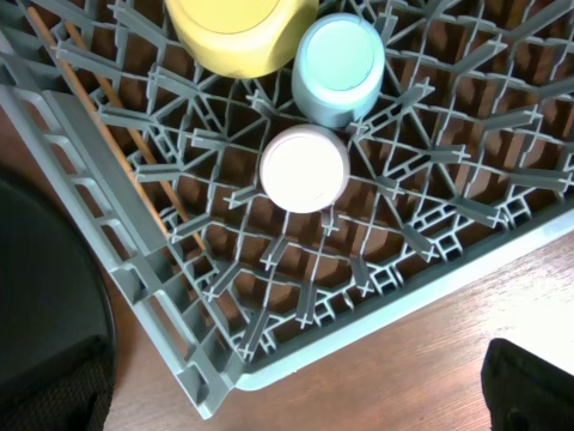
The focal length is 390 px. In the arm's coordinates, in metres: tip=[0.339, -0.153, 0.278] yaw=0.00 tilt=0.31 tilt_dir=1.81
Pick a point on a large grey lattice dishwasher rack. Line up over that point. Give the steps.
Large grey lattice dishwasher rack: at (458, 199)
Going straight down, the gripper lands at: (319, 216)
Offset right in the image ≈ 0.126 m
Offset up in the image ≈ 0.017 m
Image right, in the arm's axes = (cos(yaw), sin(yaw)) = (cos(0.00), sin(0.00)) = (1.000, 0.000)
Image up, in the arm's axes = (-sin(yaw), cos(yaw)) = (0.000, 1.000)
Move = offset right × image right + offset up × image up = 0.126 × (1.000, 0.000) + 0.017 × (0.000, 1.000) = (0.126, 0.017) m
Target = tip + move = (0.339, -0.153) + (0.126, 0.017) = (0.465, -0.136) m
Length of the move = √(0.126² + 0.017²) = 0.127 m
Lined up to begin with (within 0.02 m)? 0.127 ≥ 0.02, so no
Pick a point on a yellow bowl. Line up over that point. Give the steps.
Yellow bowl: at (240, 35)
Going straight down, the gripper lands at: (319, 216)
Offset right in the image ≈ -0.055 m
Offset up in the image ≈ 0.136 m
Image right, in the arm's axes = (cos(yaw), sin(yaw)) = (cos(0.00), sin(0.00)) = (1.000, 0.000)
Image up, in the arm's axes = (-sin(yaw), cos(yaw)) = (0.000, 1.000)
Move = offset right × image right + offset up × image up = -0.055 × (1.000, 0.000) + 0.136 × (0.000, 1.000) = (-0.055, 0.136) m
Target = tip + move = (0.339, -0.153) + (-0.055, 0.136) = (0.284, -0.017) m
Length of the move = √((-0.055)² + 0.136²) = 0.147 m
Lined up to begin with (within 0.02 m)? 0.147 ≥ 0.02, so no
